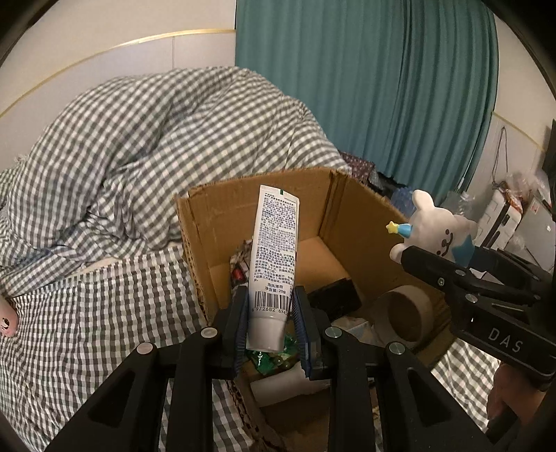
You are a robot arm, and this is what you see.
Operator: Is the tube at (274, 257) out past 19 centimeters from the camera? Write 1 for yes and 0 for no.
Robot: 0
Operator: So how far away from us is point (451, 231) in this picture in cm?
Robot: 10.4 centimeters
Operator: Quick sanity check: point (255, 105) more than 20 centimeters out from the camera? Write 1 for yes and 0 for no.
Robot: 1
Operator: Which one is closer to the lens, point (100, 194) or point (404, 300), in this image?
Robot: point (404, 300)
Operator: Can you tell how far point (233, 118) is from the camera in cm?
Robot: 33.8 centimeters
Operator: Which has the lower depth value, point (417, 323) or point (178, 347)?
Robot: point (178, 347)
